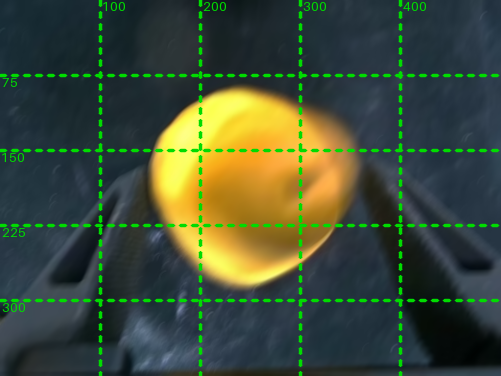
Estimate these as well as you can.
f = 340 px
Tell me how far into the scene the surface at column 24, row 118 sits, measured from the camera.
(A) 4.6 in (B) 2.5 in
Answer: (A)
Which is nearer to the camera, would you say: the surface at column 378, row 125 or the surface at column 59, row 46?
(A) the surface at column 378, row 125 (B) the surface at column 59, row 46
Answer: (B)
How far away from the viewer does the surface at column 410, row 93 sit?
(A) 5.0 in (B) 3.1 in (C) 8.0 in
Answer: (C)
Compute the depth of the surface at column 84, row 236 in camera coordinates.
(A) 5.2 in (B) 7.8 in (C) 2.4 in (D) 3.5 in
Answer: (D)
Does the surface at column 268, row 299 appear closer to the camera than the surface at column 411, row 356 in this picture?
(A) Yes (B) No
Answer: (A)
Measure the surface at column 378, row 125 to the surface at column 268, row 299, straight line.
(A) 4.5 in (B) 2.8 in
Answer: (A)
